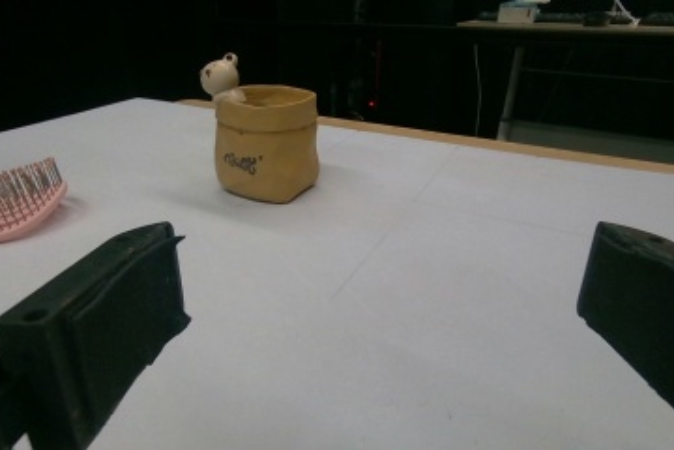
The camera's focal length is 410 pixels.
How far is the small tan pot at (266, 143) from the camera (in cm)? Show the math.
Real span ≈ 8.0 cm
Edges: (215, 135), (317, 118)
Apparent span = √((317 - 215)² + (135 - 118)²) = 103 px
Distance = focal length · real span / apparent span = 410 · 8.0 / 103 = 31.8 cm
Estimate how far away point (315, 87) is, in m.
1.641
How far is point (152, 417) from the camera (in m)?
0.161
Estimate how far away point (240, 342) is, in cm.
19.6
